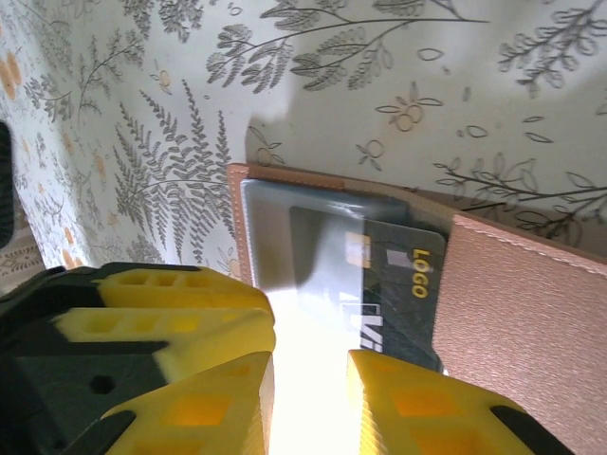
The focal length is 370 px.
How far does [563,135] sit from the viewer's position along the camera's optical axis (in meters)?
0.083

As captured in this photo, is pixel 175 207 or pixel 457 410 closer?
pixel 457 410

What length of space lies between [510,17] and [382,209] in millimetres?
56

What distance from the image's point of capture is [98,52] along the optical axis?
217 millimetres

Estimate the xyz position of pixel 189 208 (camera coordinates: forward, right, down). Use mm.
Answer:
(204, -65, -11)

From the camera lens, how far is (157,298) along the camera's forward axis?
0.134 metres

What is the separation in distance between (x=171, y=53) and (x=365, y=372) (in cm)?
16.3

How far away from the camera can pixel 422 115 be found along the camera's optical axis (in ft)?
0.337

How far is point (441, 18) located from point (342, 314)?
98mm

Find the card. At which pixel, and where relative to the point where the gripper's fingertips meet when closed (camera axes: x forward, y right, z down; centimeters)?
(398,275), offset (2.1, 2.7, -2.1)

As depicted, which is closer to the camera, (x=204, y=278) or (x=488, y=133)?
(x=488, y=133)

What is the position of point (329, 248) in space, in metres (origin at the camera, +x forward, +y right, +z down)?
(0.131, 0.008, 0.008)

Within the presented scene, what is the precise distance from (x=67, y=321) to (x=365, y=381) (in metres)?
0.090

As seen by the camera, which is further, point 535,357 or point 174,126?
point 174,126

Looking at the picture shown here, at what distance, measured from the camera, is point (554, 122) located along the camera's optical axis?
0.083 meters

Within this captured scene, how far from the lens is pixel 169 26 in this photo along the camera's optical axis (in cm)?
16.4

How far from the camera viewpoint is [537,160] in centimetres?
8.8

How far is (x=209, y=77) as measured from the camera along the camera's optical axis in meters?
0.158
